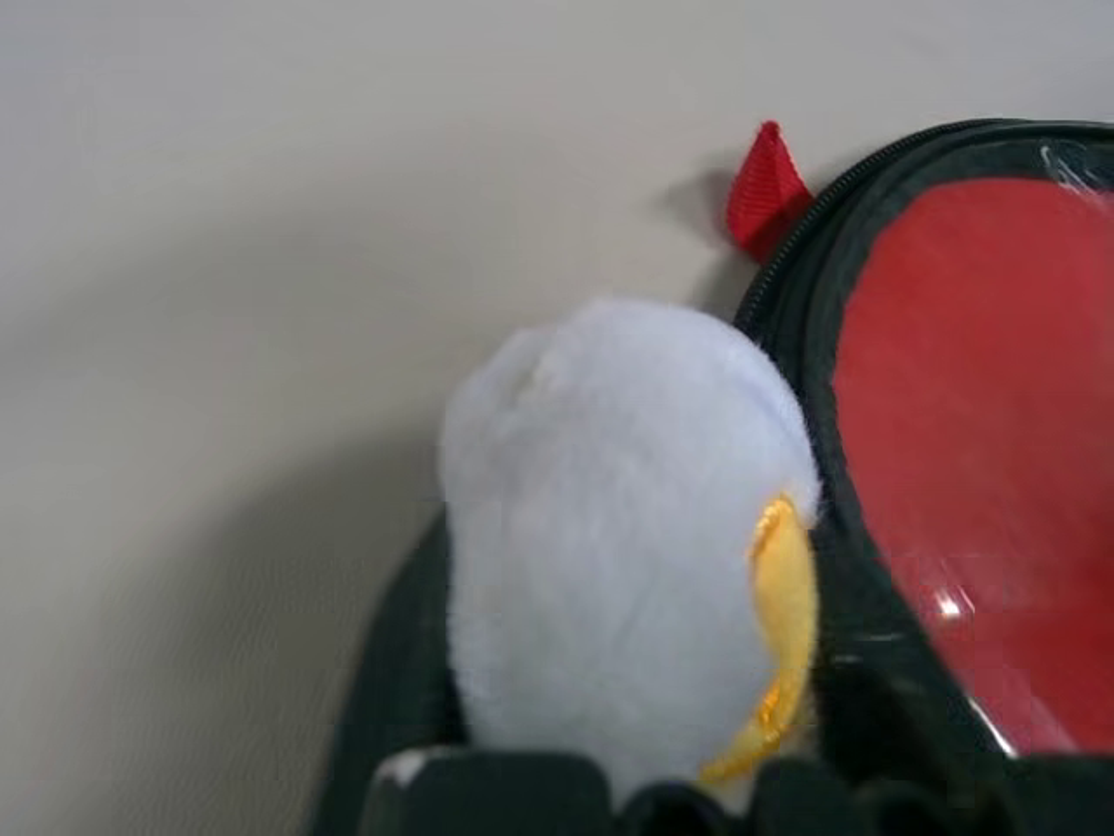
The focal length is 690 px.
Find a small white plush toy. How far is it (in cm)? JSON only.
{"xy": [632, 488], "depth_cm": 6.2}
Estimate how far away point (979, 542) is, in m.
0.12
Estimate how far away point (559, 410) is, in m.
0.07
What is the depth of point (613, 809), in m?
0.06
